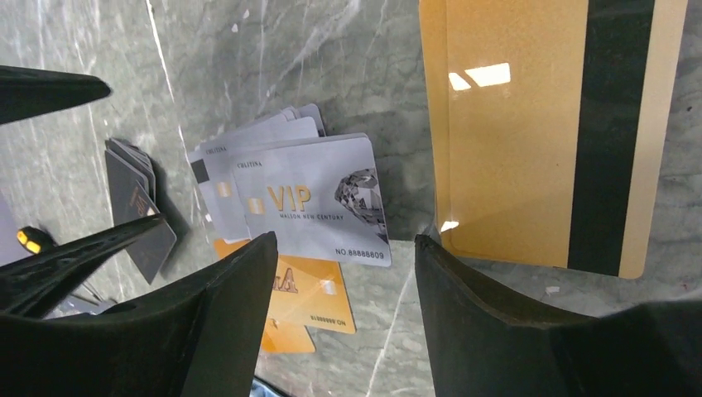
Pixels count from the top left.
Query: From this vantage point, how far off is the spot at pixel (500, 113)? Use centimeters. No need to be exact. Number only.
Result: 10
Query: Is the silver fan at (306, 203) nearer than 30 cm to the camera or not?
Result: yep
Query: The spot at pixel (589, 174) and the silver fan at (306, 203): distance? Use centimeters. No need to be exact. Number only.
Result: 11
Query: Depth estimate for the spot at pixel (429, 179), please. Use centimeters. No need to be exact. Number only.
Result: 14
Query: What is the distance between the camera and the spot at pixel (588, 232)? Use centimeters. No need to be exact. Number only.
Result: 10
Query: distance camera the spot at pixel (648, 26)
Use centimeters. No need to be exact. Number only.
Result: 8
